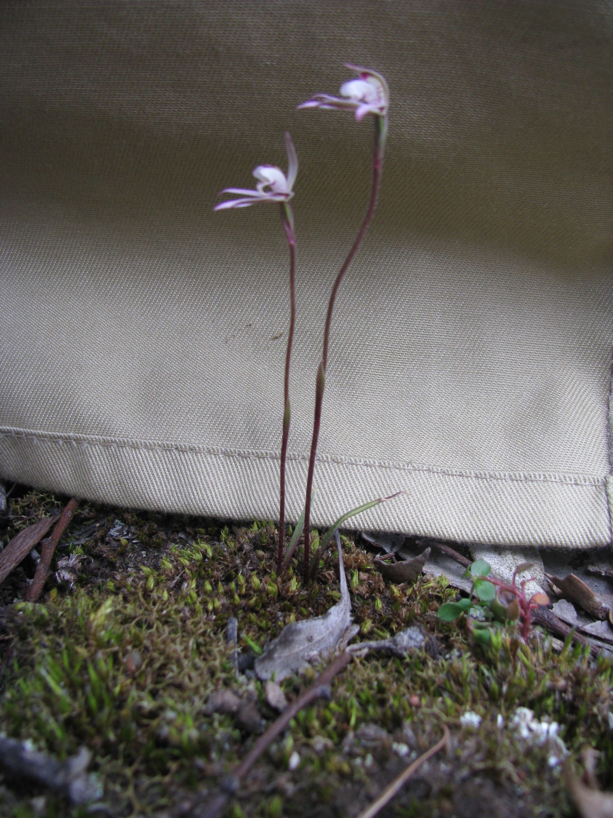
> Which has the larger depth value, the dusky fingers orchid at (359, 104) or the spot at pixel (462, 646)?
The spot at pixel (462, 646)
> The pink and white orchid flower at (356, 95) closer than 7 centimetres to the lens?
No
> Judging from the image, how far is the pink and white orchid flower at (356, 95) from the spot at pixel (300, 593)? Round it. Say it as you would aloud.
Fifteen centimetres
